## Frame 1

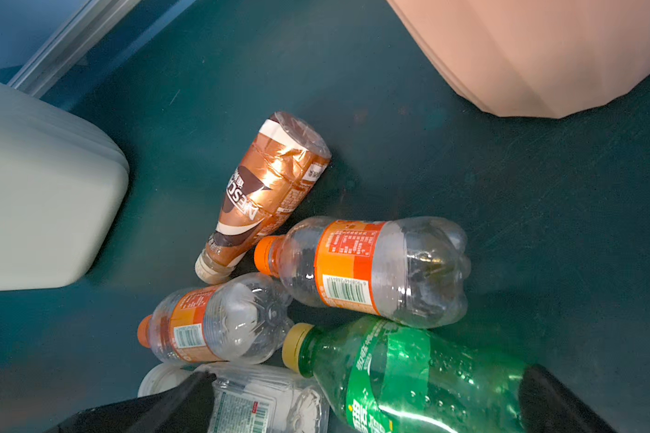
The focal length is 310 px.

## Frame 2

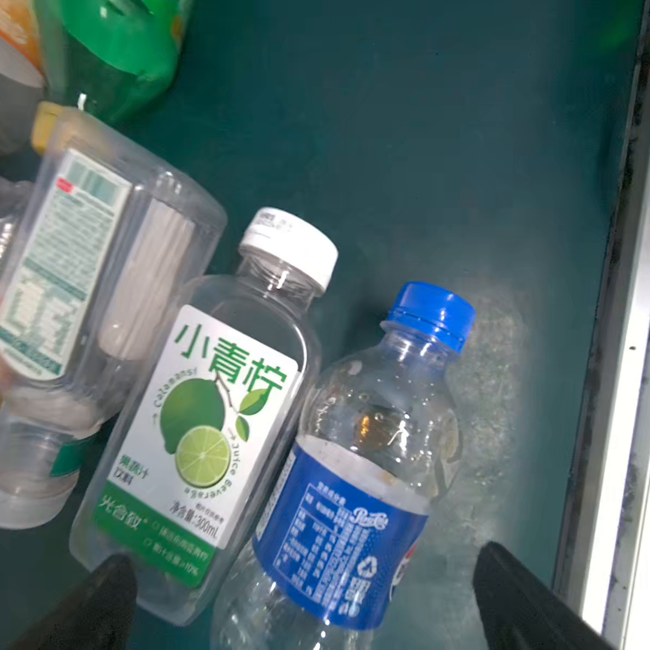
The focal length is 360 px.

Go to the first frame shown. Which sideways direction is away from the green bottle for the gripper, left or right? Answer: left
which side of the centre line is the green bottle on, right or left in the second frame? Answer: left
